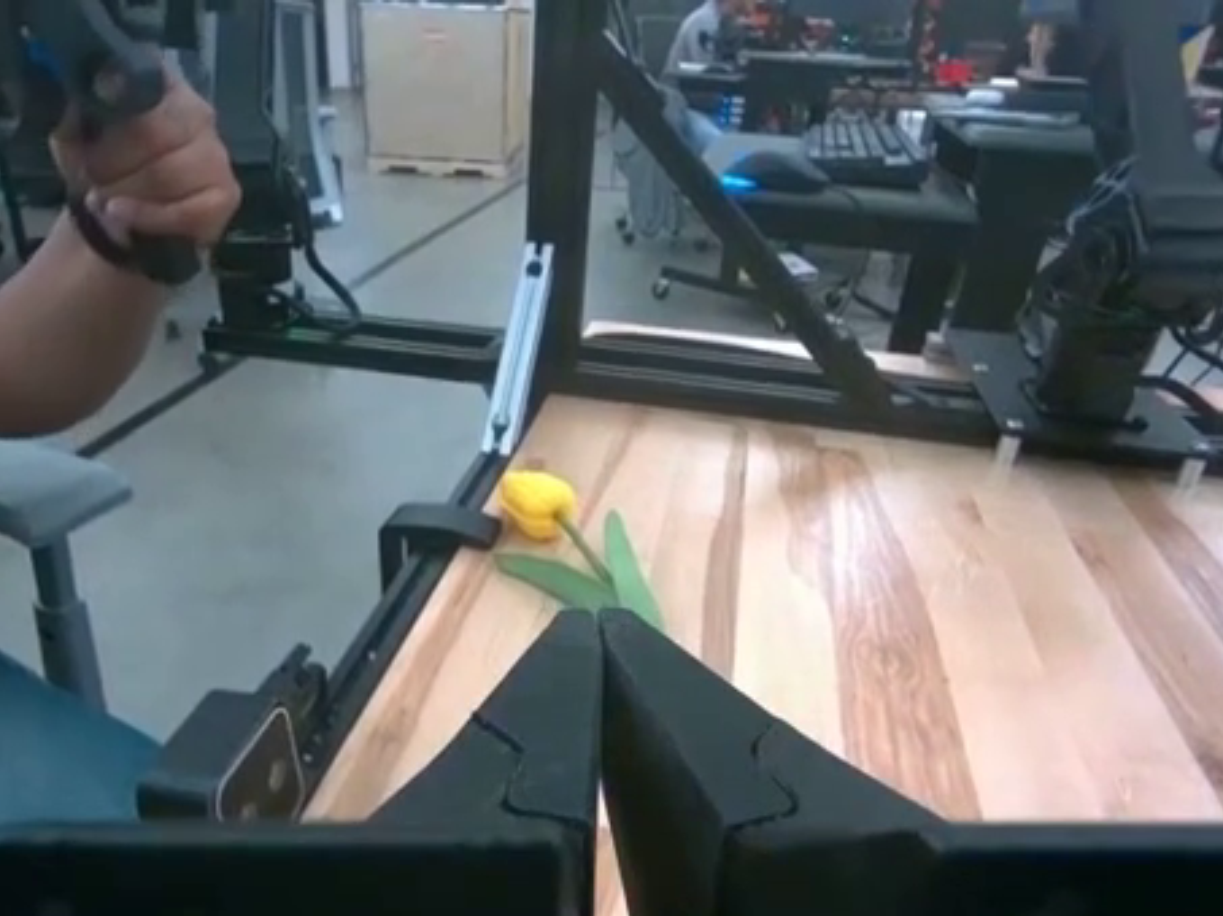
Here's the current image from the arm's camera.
**Edge to edge, how wide is the yellow bloom seen at [541, 501]? In m, please.**
0.039 m

**What's the length of the vector from the yellow bloom seen at [541, 501] to the leaf seen at [619, 544]? In m, please.**
0.048 m

